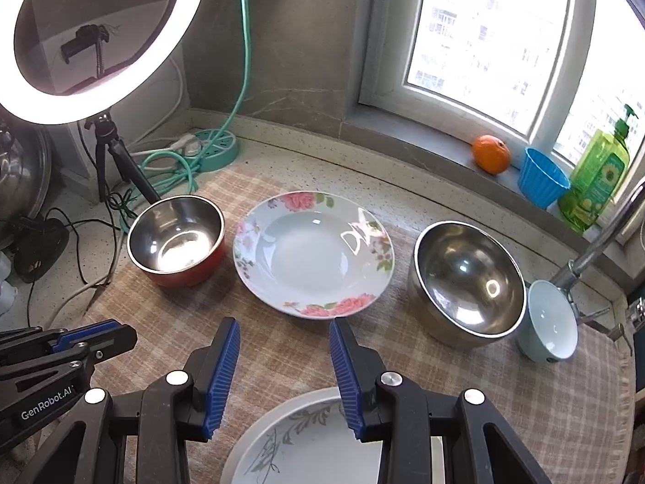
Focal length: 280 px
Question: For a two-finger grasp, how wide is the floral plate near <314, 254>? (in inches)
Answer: 7.1

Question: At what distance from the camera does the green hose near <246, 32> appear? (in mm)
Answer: 284

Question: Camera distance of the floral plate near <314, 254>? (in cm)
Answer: 34.4

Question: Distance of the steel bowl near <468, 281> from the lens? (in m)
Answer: 0.281

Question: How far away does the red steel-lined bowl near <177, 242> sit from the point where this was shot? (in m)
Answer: 0.325

